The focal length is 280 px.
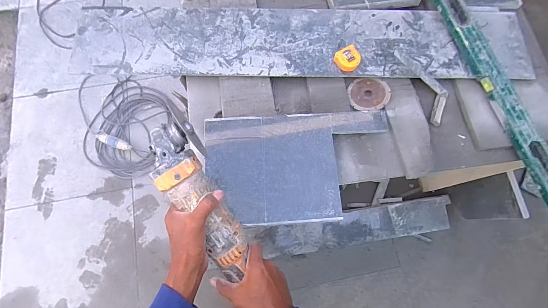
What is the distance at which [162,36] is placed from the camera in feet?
2.425

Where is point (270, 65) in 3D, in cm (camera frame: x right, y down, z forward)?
(-0.9, -22.6, 72.3)

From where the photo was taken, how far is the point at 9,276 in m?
1.249

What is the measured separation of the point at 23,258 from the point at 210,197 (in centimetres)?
141.0

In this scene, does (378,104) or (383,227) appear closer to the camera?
(378,104)

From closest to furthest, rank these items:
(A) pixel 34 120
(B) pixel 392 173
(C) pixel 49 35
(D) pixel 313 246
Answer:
(B) pixel 392 173 < (D) pixel 313 246 < (A) pixel 34 120 < (C) pixel 49 35

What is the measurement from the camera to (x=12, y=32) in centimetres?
168.8

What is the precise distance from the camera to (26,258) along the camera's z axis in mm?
1284

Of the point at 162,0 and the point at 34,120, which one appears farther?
the point at 162,0

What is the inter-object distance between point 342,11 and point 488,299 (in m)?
1.454

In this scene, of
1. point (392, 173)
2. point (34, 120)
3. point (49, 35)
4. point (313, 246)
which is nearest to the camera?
point (392, 173)

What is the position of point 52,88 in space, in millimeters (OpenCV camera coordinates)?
(-1222, -361, 1538)

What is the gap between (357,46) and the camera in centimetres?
74.9

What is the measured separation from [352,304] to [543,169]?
0.911m

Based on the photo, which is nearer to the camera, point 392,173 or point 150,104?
point 392,173

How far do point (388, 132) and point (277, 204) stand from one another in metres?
0.330

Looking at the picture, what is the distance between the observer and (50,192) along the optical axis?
54.02 inches

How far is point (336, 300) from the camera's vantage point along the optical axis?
1279 mm

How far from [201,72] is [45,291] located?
127.4cm

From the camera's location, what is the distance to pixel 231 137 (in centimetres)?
66.6

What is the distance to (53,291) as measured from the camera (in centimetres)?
125.0

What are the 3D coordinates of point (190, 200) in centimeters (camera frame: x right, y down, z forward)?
(-12.6, 6.9, 42.7)

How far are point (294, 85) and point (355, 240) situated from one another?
886 millimetres
